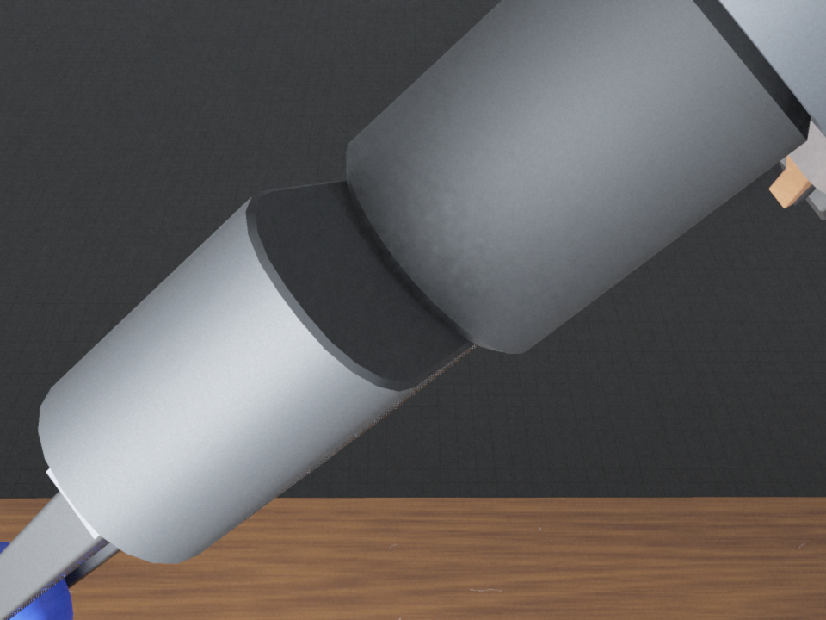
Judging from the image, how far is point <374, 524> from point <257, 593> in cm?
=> 10.4
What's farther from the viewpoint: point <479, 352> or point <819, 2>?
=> point <479, 352>
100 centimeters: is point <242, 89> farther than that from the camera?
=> yes
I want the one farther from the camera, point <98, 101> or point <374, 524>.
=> point <98, 101>
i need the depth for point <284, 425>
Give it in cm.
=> 16.4
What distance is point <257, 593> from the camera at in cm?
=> 73.1
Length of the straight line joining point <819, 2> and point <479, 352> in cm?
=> 219.4
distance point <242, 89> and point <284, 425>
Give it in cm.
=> 338.4
